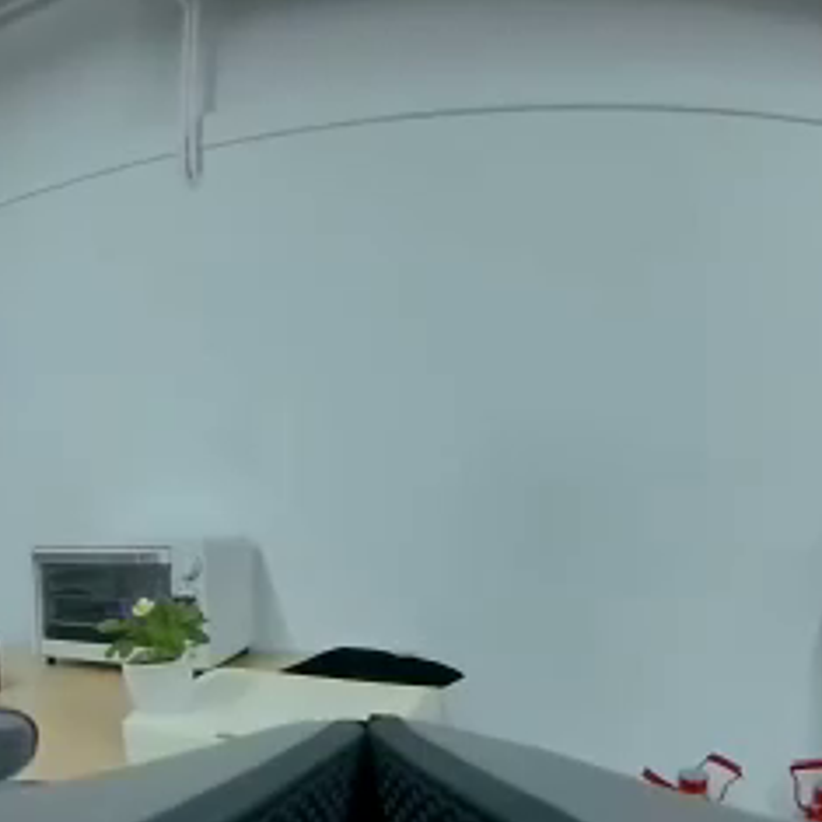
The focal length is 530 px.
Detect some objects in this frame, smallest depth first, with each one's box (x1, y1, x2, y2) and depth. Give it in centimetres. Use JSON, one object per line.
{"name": "potted green plant", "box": [98, 598, 206, 714], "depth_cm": 57.0}
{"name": "white table", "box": [122, 668, 444, 766], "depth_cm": 59.3}
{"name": "black office chair", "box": [287, 647, 465, 689], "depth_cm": 86.2}
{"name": "white toaster oven", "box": [31, 539, 255, 668], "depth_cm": 97.5}

